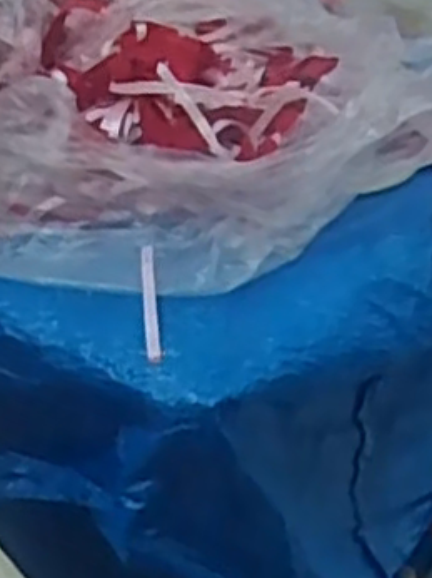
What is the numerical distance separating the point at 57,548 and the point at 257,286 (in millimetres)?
300

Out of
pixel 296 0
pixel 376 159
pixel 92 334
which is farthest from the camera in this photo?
pixel 296 0

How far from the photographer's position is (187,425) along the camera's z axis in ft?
2.484

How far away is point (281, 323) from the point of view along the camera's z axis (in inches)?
31.87

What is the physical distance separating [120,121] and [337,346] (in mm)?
300

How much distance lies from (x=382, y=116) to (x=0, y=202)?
13.59 inches

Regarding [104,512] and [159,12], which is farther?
[159,12]

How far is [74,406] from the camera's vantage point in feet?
2.690

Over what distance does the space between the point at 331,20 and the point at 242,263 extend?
0.284m

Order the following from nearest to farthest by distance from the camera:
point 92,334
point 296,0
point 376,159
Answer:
point 92,334, point 376,159, point 296,0

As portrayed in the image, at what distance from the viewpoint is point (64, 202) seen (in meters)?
0.919

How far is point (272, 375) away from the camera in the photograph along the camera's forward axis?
772 mm

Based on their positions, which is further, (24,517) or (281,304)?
(24,517)

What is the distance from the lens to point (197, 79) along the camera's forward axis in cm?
95.8

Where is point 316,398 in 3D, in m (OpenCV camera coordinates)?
(0.082, 0.089, 0.872)

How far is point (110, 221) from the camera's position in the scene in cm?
91.4

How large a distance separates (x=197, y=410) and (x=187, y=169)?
232 millimetres

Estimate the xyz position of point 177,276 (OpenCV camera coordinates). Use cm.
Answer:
(-3.1, -1.0, 83.4)

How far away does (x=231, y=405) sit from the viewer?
763 millimetres

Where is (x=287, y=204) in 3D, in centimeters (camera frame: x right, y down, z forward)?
(5.9, -7.0, 87.0)

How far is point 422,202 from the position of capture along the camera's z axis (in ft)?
2.988

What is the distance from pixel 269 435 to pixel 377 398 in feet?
0.598

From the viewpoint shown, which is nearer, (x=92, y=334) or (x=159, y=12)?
(x=92, y=334)
